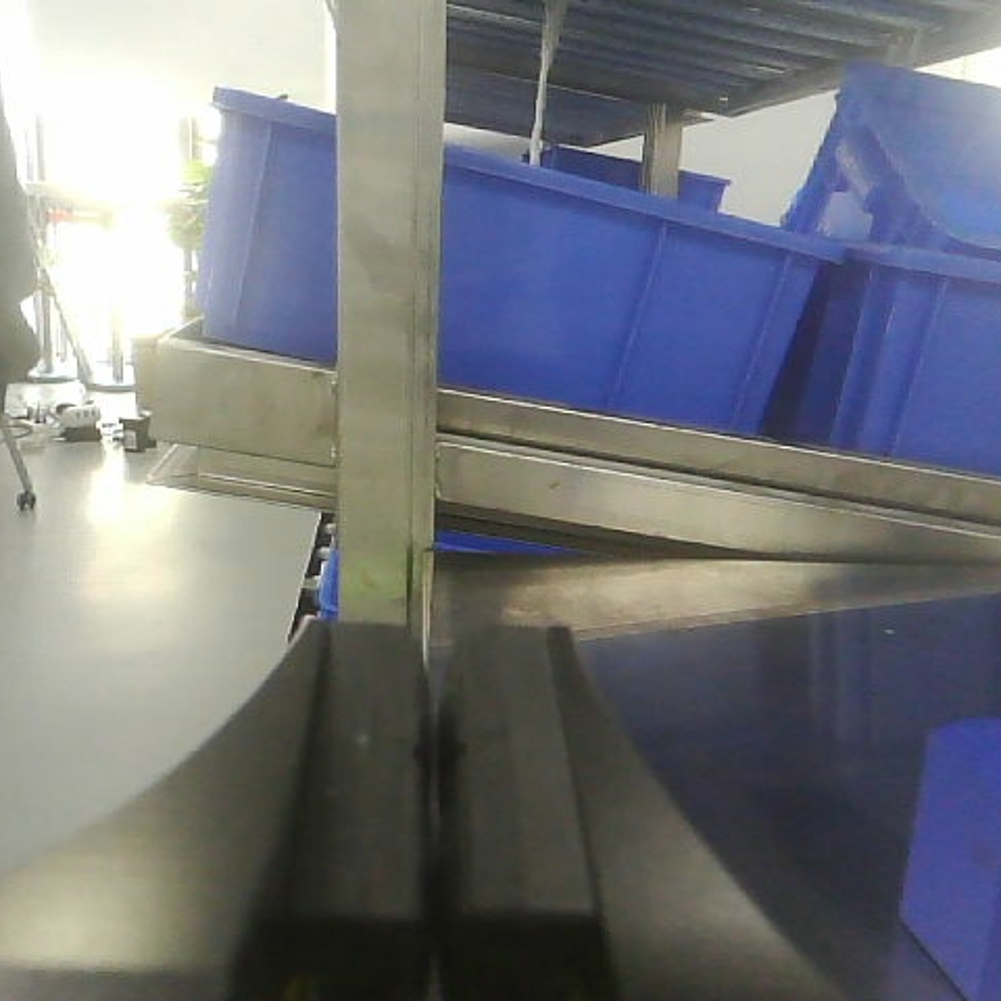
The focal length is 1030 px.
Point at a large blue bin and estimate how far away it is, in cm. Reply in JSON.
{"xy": [945, 359], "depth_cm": 74.2}
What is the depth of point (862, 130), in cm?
87.1
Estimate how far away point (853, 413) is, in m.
0.756
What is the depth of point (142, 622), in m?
2.154
